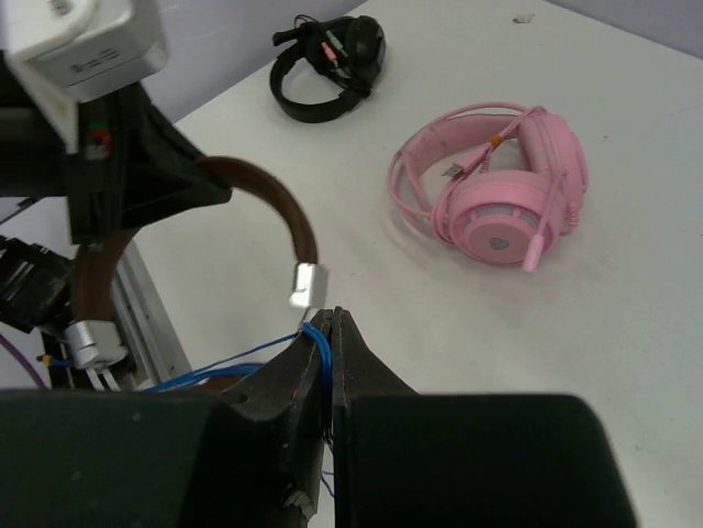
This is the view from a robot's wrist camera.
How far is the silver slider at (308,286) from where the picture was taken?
~24.9 cm
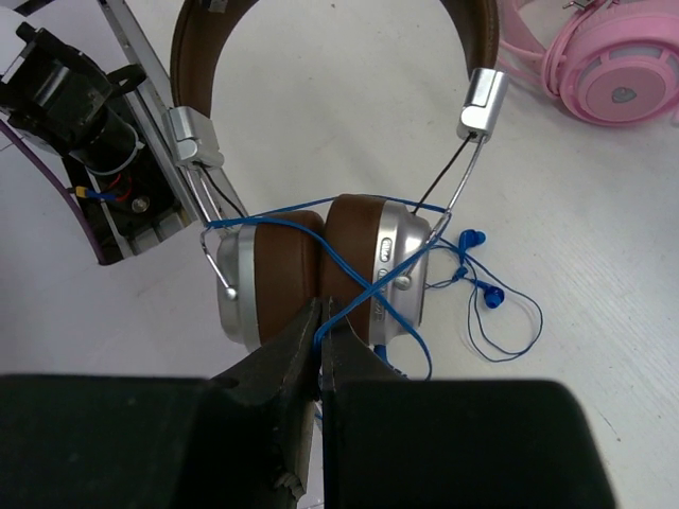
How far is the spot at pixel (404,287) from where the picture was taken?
~17.3 cm
